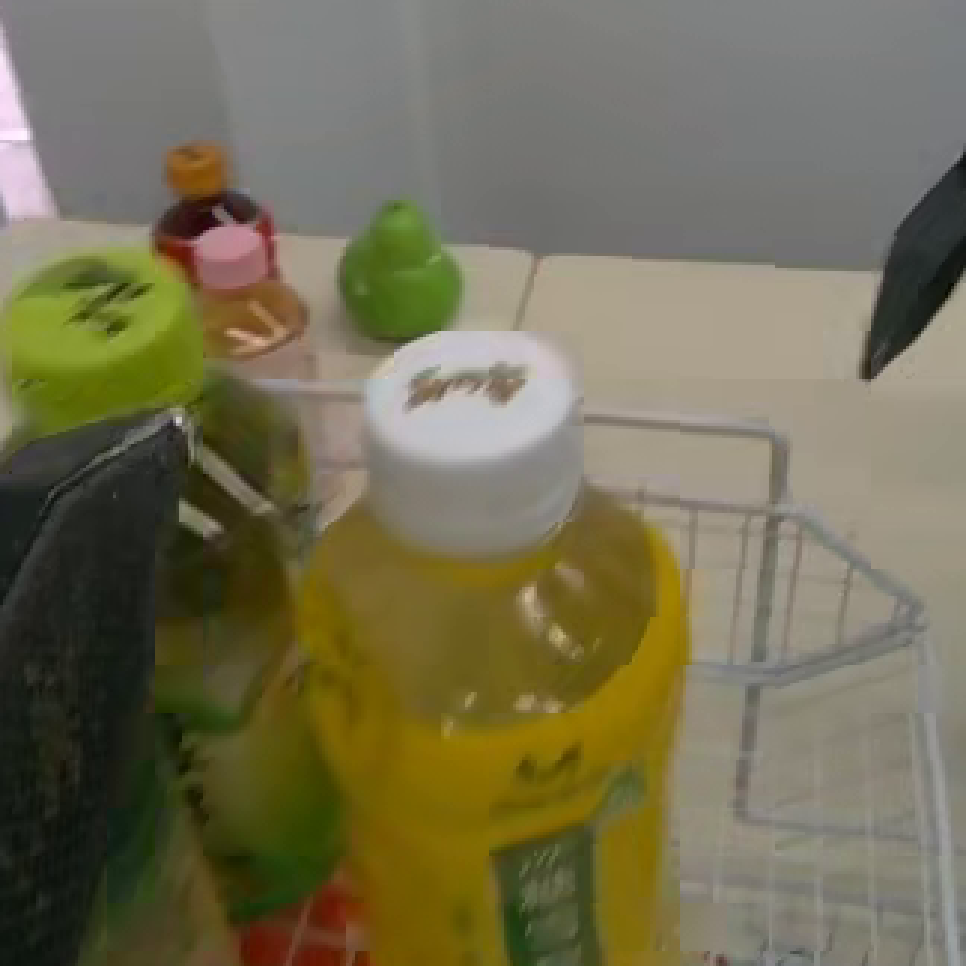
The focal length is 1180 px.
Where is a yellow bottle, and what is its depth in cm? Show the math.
Pixel: (493, 612)
Edge pixels: (311, 688), (681, 688)
Size in pixels = 681 - 311 = 370 px
Actual size ≈ 5.7 cm
Depth = focal length * actual size / size in pixels = 1180 * 5.7 / 370 = 18.2 cm
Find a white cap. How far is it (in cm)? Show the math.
Pixel: (472, 412)
Edge pixels: (474, 332), (474, 556)
Size in pixels = 556 - 332 = 224 px
Actual size ≈ 3.2 cm
Depth = focal length * actual size / size in pixels = 1180 * 3.2 / 224 = 16.9 cm
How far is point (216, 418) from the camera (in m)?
0.20
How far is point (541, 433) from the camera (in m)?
0.16
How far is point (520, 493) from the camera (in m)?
0.16
